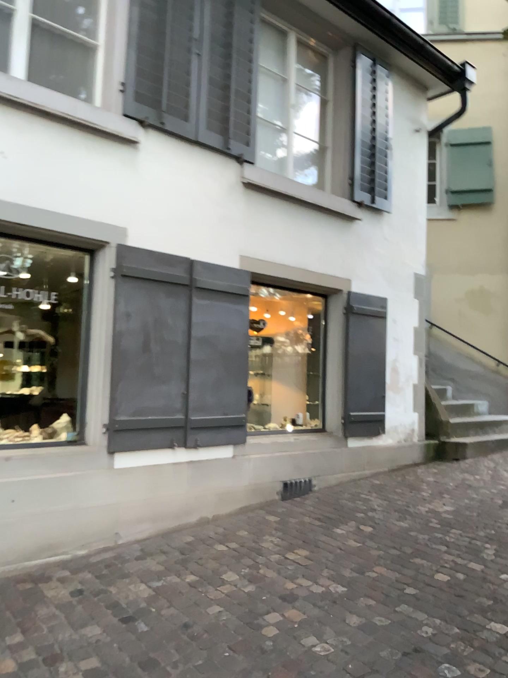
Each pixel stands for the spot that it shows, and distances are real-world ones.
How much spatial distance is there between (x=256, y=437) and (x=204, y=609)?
2090mm

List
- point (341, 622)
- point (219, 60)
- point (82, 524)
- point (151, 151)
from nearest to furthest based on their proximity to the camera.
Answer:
1. point (341, 622)
2. point (82, 524)
3. point (151, 151)
4. point (219, 60)

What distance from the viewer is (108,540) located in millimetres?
3852

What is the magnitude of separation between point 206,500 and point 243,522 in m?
0.34

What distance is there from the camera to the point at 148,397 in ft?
13.4

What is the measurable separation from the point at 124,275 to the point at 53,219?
1.98 feet

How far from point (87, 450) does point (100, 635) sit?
1318 mm

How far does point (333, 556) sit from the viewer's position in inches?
144

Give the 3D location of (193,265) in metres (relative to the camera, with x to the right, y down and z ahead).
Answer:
(-0.46, -0.52, 4.38)

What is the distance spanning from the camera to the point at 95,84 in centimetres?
413

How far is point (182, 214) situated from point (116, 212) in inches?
22.5

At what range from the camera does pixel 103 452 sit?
3857 mm

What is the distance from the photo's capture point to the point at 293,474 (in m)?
4.98

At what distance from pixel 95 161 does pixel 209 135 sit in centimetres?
105

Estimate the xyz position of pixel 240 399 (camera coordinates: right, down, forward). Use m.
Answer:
(-0.10, 0.57, 4.70)

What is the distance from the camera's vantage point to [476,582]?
130 inches

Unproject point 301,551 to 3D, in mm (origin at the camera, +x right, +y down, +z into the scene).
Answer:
(321, 1444, 3740)

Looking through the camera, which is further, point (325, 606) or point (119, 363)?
point (119, 363)

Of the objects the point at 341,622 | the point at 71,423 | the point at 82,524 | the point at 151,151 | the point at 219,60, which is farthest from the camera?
the point at 219,60

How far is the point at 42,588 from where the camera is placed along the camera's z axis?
127 inches

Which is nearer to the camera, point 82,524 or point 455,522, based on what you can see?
point 82,524

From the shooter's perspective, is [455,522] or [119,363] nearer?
[119,363]

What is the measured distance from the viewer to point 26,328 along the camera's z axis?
3.95 m
